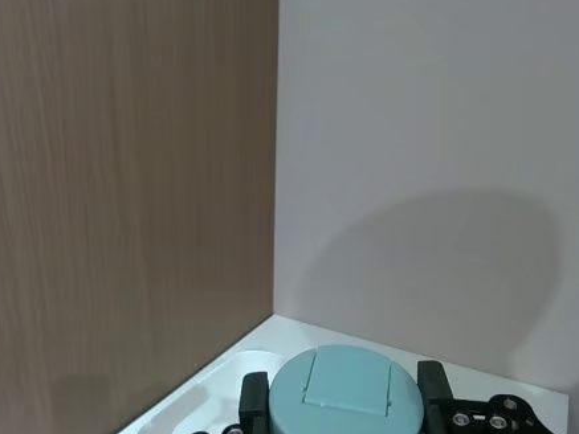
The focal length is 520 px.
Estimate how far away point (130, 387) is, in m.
0.641
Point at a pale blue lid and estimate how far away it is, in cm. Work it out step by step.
Location: (341, 416)
Endpoints: (271, 422), (423, 418)
Size in the image = sqrt((423 - 271)**2 + (422 - 418)**2) = 152 px
Physical size ~ 4.8 cm
Depth = focal length * physical size / size in the image = 520 * 4.8 / 152 = 16.4 cm
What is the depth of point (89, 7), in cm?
49.0
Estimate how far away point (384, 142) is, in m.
0.747
